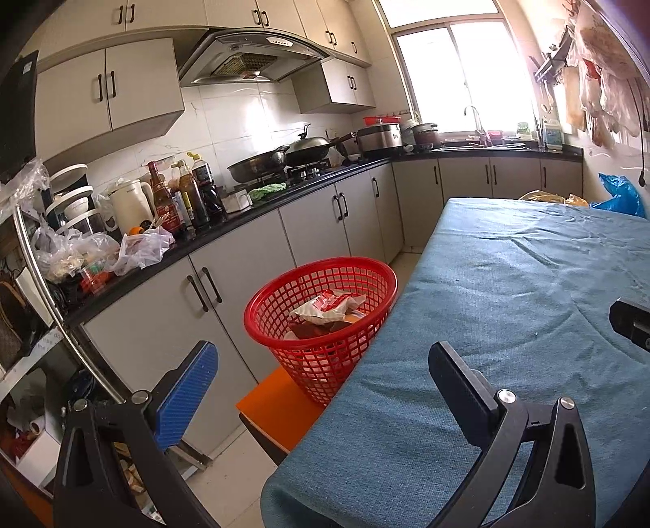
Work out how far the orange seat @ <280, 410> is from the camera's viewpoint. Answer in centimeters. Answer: 36.7
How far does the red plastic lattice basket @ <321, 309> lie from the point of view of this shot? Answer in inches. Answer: 13.2
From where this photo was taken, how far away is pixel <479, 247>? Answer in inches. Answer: 13.4
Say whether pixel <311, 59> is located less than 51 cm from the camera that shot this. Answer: No
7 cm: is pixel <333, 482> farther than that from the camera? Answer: Yes
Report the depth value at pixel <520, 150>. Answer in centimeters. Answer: 106.6
